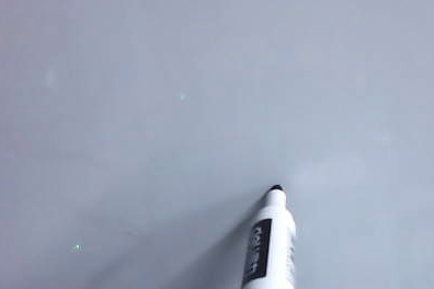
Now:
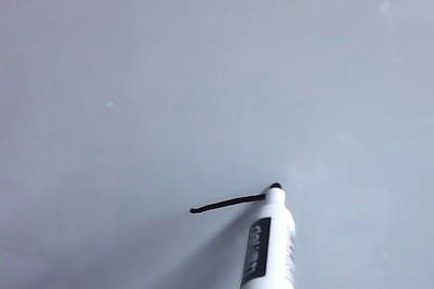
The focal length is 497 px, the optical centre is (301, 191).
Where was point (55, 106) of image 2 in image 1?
[143, 84]
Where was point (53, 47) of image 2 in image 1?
[141, 23]
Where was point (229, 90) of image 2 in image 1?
[318, 62]
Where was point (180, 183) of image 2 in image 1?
[265, 161]
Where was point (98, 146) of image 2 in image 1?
[184, 123]
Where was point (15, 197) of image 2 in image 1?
[105, 175]
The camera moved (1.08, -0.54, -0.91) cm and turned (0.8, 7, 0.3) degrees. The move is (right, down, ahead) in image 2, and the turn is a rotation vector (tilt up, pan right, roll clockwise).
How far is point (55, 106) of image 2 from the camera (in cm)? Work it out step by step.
Same point in image 1: (143, 84)
Lens distortion: small
With the camera's turn undone = (143, 84) rotated by (-0.8, -7, -0.3) degrees = (73, 87)
Disparity in y = 87 - 106 = -19 px
Pixels from centre = 87 - 191 = -104 px
Depth = (focal length · move down - pixels from centre · move ahead) / disparity = (497 · (-0.54) - (-104) · (-0.91)) / (-19) = (-268.38 - 94.64) / (-19) = -363.02 / (-19) = 19.1 cm
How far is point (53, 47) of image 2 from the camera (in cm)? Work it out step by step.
Same point in image 1: (141, 23)
Lens distortion: small
With the camera's turn undone = (141, 23) rotated by (-0.8, -7, -0.3) degrees = (71, 24)
Disparity in y = 24 - 47 = -23 px
Pixels from centre = 24 - 191 = -167 px
Depth = (focal length · move down - pixels from centre · move ahead) / disparity = (497 · (-0.54) - (-167) · (-0.91)) / (-23) = (-268.38 - 151.97) / (-23) = -420.35 / (-23) = 18.3 cm
